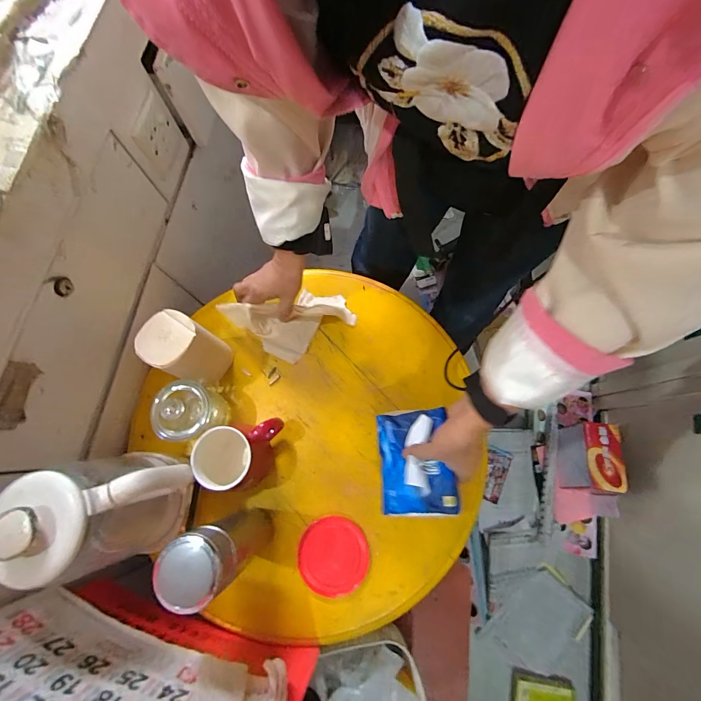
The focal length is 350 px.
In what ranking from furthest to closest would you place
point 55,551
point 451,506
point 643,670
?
point 643,670, point 451,506, point 55,551

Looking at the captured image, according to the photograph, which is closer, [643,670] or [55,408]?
[55,408]

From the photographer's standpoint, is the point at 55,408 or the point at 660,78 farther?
the point at 55,408

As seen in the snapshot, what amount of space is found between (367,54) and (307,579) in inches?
23.09

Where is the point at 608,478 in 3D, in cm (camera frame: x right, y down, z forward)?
(66.2, 32.9, 89.2)

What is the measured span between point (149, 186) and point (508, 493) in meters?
1.111

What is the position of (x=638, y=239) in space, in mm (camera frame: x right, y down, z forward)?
(211, -81, 254)

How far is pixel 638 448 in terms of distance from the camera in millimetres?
972

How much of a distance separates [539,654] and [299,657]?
0.904m

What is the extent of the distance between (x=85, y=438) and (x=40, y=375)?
130 millimetres

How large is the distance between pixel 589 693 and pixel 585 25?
1.436m

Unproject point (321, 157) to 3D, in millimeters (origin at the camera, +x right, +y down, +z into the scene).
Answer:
(-36, -239, 430)

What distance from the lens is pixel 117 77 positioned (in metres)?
0.469

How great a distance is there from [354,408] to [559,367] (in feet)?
1.069

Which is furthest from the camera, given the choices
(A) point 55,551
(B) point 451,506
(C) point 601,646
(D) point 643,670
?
(C) point 601,646

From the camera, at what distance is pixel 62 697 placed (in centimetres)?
33.6

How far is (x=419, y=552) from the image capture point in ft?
1.663

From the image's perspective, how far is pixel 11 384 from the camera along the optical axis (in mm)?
391

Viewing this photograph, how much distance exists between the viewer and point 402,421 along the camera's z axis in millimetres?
486

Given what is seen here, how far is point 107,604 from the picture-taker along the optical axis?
1.581ft

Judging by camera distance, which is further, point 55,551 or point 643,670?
point 643,670

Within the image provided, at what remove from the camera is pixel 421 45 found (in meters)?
0.191

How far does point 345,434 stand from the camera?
0.562 meters
